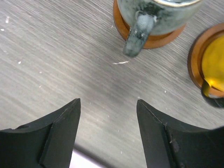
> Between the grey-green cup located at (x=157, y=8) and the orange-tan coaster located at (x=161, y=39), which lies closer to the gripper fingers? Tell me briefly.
Pretty sure it's the grey-green cup.
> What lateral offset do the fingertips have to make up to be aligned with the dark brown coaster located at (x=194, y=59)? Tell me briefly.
Around 12.6 cm right.
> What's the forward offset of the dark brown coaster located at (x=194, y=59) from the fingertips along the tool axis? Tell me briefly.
I'd say 7.6 cm.
